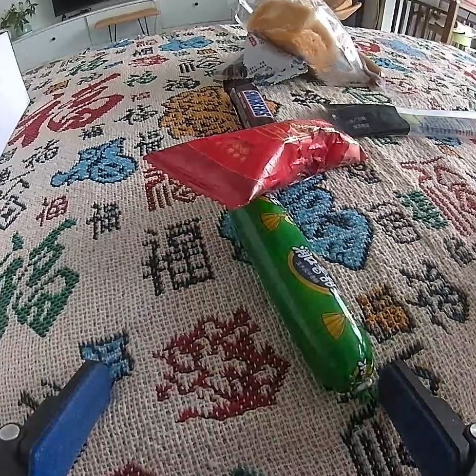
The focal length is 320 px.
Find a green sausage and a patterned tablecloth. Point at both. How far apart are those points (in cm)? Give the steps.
Green sausage: at (302, 293), depth ≈ 10.6 cm
Patterned tablecloth: at (186, 269), depth ≈ 13.6 cm
Difference in the image plane ≈ 4.5 cm
Depth difference = 13.6 - 10.6 = 3.0 cm
Distance = √(difference in the image plane² + depth difference²) = √(4.5² + 3.0²) = 5.4 cm
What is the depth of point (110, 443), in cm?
9.4
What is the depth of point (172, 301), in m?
0.127
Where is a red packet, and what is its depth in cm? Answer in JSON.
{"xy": [253, 157], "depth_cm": 11.4}
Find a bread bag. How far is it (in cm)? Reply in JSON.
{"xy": [304, 35], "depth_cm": 20.0}
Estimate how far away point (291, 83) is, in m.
0.248
